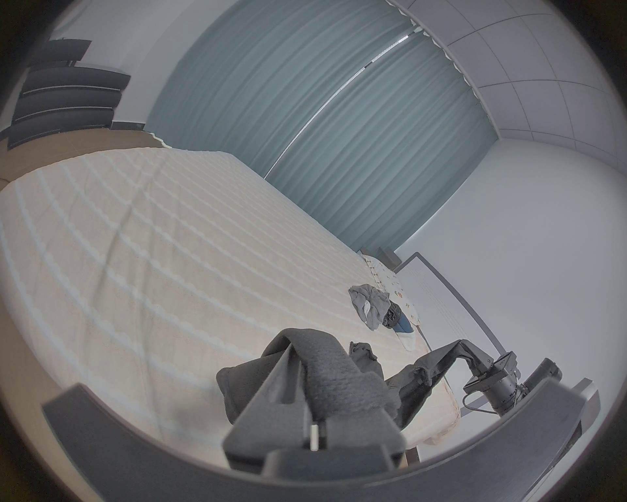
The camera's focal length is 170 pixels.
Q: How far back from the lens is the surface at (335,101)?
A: Close to 48.0 in.
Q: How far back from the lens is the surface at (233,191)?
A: Close to 28.0 in.
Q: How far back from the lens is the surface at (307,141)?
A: Close to 55.2 in.
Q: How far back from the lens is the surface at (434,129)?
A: Close to 51.1 in.
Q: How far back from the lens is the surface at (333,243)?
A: Close to 50.0 in.
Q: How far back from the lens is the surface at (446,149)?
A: Close to 54.6 in.
